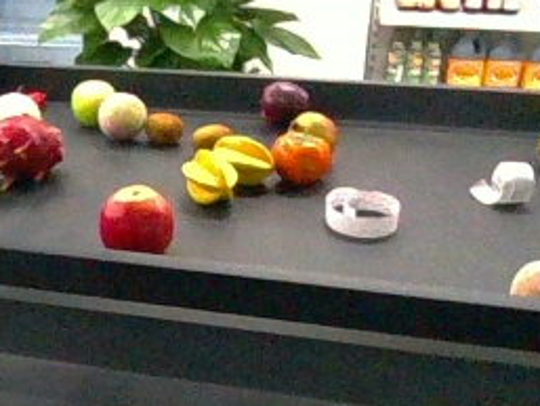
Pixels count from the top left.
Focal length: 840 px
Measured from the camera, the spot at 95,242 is 41.7 inches away.
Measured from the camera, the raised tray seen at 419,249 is 43.1 inches away.
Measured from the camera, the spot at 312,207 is 46.7 inches away.
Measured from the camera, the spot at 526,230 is 45.7 inches away.
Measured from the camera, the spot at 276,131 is 57.6 inches away.
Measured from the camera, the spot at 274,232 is 43.8 inches away.
